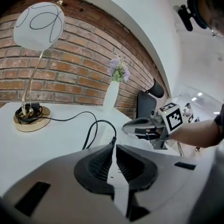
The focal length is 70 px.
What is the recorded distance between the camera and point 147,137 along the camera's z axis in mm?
209

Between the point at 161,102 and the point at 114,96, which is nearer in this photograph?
the point at 114,96

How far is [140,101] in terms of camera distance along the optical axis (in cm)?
66.2

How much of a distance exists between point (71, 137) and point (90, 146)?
0.215ft

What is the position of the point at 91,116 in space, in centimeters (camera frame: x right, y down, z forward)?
(-11.1, 2.2, 34.8)

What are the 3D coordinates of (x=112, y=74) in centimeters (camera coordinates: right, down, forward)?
(0.0, -21.5, 35.2)

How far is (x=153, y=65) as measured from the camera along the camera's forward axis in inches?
27.99

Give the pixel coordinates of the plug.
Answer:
(113, 141)

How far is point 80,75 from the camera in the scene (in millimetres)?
360

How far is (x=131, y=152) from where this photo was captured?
0.072 metres

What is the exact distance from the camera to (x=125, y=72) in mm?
328

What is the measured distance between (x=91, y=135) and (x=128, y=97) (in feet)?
1.940

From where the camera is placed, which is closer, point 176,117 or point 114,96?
point 176,117

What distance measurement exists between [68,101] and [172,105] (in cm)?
52.1

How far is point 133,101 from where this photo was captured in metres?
0.790

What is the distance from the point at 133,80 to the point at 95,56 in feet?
1.432

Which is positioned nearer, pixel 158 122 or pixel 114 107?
pixel 158 122

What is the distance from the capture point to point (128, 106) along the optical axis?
0.785 meters
